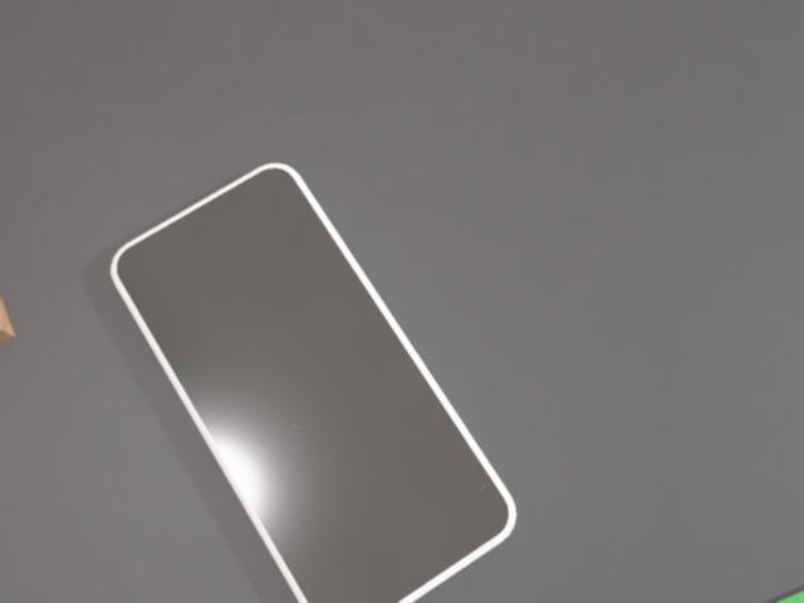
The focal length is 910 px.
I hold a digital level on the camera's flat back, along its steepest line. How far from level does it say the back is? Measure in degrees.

~16°

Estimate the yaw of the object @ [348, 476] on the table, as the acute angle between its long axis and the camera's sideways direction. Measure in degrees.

~57°

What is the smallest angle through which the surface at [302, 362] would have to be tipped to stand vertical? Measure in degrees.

~90°

